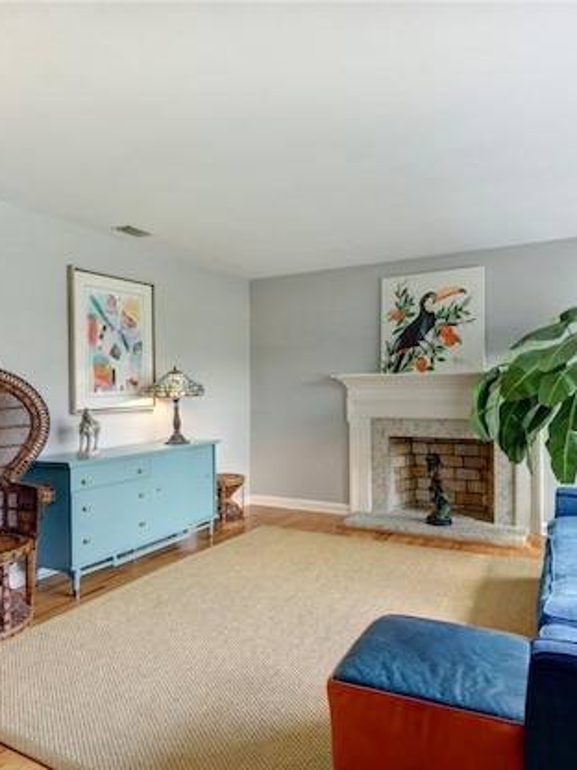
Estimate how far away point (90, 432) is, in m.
3.743
